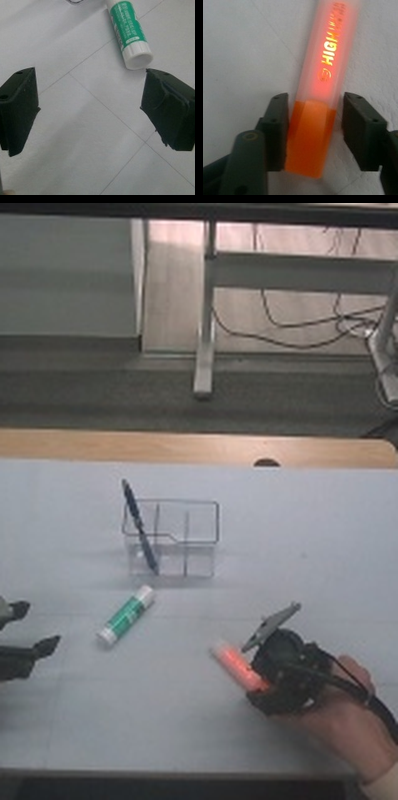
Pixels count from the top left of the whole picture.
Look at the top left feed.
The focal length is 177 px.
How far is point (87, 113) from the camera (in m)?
0.152
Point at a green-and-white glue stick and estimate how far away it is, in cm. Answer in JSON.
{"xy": [129, 34], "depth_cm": 16.3}
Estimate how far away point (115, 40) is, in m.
0.192
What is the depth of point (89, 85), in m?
0.165
